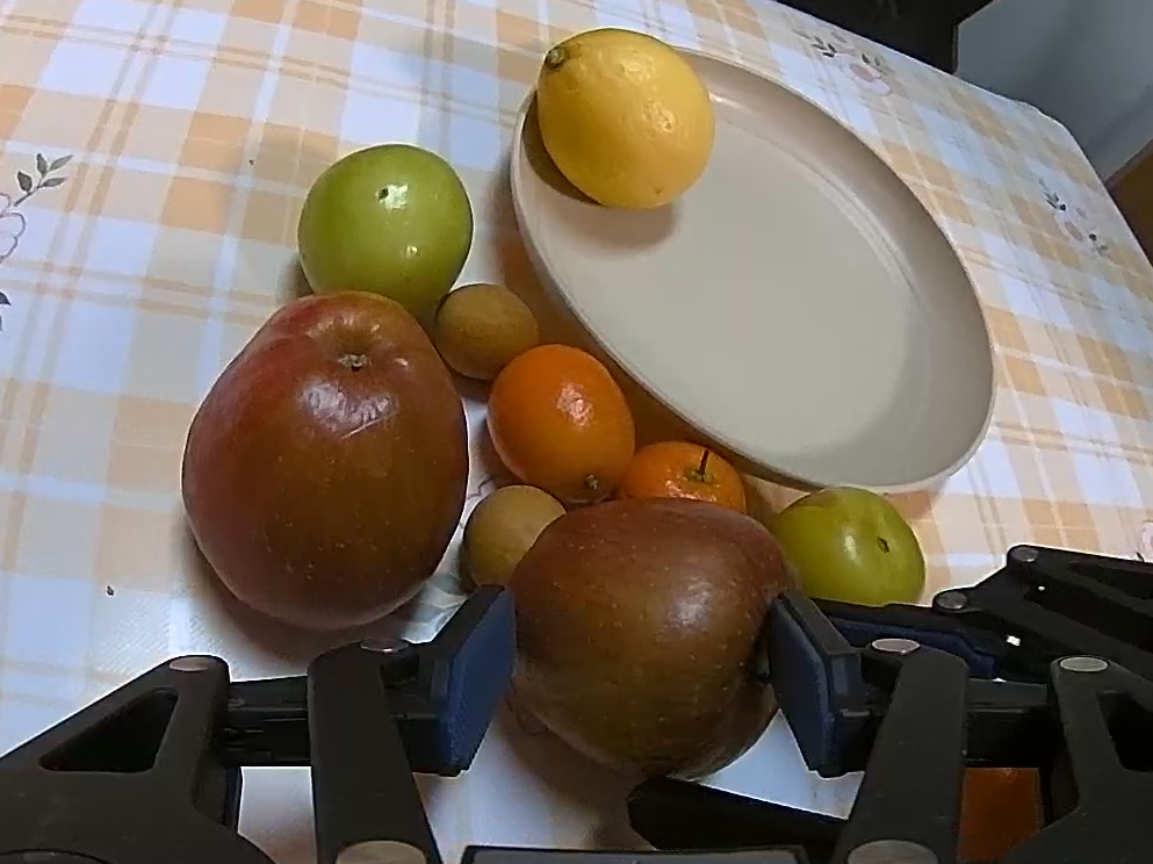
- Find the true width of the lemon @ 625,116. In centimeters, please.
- It's about 6 cm across.
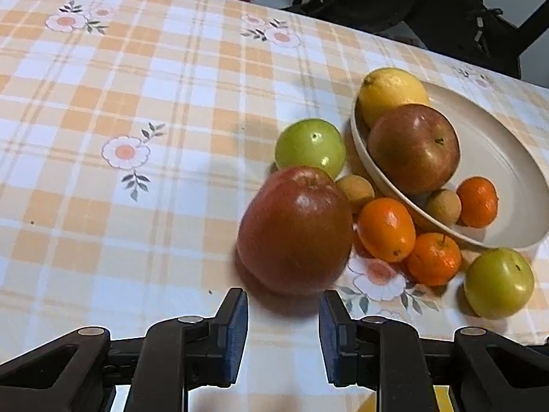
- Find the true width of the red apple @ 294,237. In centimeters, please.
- It's about 6 cm across.
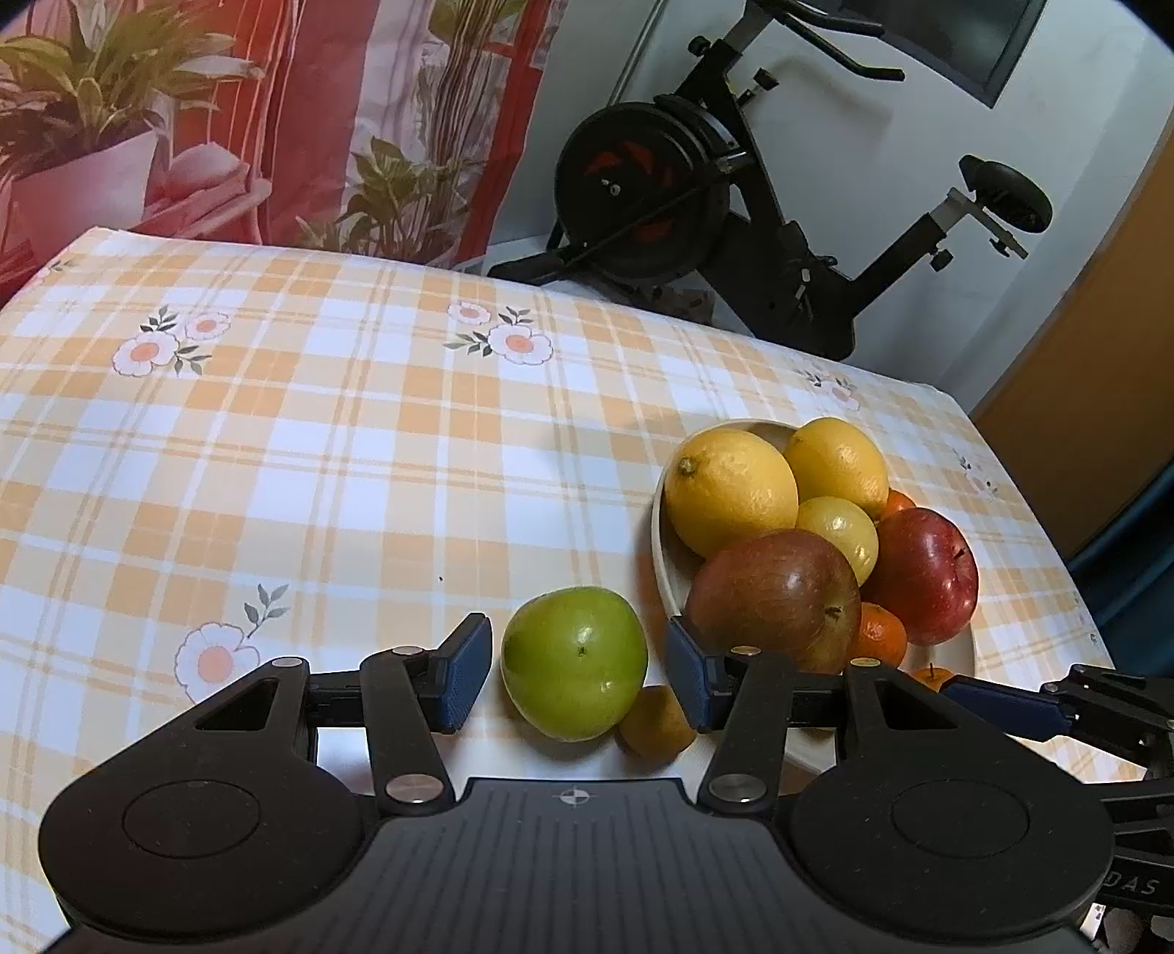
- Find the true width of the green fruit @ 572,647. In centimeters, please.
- It's about 4 cm across.
